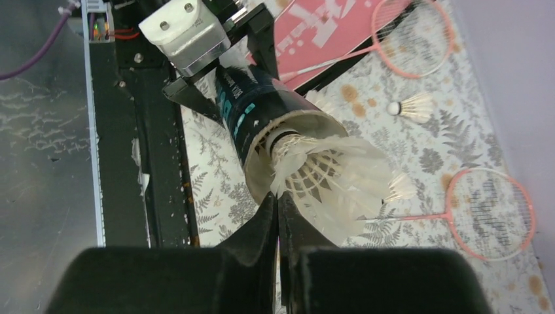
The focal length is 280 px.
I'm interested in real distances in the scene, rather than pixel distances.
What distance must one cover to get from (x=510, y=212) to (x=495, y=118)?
0.741ft

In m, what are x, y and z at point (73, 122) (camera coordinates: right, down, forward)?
(-0.324, -0.060, 0.439)

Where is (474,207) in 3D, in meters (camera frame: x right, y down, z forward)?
(0.422, 0.103, 0.607)

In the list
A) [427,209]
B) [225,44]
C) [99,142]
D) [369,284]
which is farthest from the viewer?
[427,209]

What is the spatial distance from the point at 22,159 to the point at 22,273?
16.1 centimetres

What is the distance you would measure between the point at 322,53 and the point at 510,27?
443 millimetres

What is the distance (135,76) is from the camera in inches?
18.82

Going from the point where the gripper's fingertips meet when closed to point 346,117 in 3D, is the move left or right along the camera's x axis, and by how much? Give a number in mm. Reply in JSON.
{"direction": "right", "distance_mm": 135}

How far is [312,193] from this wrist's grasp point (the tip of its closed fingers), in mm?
34

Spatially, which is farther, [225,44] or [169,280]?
[225,44]

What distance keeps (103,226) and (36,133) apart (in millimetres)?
174

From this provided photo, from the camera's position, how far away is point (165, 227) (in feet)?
1.452

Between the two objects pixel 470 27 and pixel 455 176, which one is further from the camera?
pixel 470 27

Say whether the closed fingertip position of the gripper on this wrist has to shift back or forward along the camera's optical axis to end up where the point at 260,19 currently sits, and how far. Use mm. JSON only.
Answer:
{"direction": "forward", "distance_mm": 91}

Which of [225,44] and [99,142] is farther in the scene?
[99,142]

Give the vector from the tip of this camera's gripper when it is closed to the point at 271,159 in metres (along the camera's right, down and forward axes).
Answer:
(-0.004, -0.018, 0.019)

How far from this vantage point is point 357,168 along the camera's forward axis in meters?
0.172

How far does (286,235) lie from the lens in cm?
8.7

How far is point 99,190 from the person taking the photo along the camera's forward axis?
1.405ft

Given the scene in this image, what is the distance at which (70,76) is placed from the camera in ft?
1.484

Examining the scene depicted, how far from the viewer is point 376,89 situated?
0.608 meters

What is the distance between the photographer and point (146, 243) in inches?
16.94

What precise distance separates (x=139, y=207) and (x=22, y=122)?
215 mm

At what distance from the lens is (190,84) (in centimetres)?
25.4

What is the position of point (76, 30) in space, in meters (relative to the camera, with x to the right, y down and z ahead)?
(-0.343, -0.219, 0.472)

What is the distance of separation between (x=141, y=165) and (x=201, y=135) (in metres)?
0.108

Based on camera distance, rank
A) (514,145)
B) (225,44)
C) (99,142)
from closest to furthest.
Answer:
1. (225,44)
2. (99,142)
3. (514,145)
